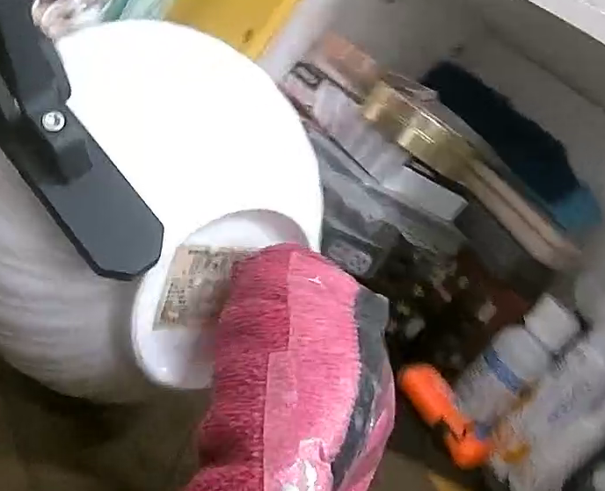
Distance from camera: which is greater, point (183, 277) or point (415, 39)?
Point (415, 39)
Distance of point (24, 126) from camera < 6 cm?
No
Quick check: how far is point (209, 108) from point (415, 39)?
39.2 cm
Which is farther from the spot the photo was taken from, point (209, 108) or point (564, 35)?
Point (564, 35)
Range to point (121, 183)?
14.8 cm
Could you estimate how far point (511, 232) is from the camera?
42.3 cm
